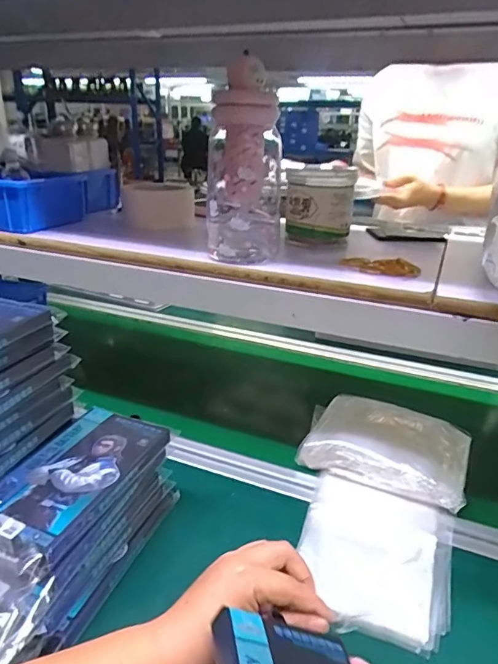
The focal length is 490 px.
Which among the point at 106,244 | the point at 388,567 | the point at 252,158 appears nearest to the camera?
the point at 388,567

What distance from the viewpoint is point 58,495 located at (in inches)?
15.70

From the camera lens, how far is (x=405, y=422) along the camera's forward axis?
1.931ft

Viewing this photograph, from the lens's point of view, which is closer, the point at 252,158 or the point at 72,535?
the point at 72,535

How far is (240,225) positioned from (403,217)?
655mm

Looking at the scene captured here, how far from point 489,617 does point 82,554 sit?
0.334 m

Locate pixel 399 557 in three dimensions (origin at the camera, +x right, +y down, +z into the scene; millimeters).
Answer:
(137, 205, 442)

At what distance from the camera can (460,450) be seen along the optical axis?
568 mm

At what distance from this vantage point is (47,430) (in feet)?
1.529

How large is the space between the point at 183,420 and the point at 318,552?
0.258 meters

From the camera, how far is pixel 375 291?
449 mm

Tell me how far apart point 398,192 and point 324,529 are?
650 mm

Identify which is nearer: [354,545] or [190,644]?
[190,644]

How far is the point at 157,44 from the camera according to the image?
0.674m

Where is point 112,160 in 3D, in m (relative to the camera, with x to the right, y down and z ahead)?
(-0.220, -0.276, 0.784)

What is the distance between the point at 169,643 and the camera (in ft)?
1.012

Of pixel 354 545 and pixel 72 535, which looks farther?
pixel 354 545

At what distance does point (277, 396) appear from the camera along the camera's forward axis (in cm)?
124.8

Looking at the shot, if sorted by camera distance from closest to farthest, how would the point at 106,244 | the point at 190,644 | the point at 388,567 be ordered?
1. the point at 190,644
2. the point at 388,567
3. the point at 106,244

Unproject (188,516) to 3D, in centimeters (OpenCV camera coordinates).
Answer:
(-6.2, 18.8, 49.8)

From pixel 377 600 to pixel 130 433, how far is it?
0.873ft

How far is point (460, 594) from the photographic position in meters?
0.417

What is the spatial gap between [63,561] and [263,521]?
8.10 inches
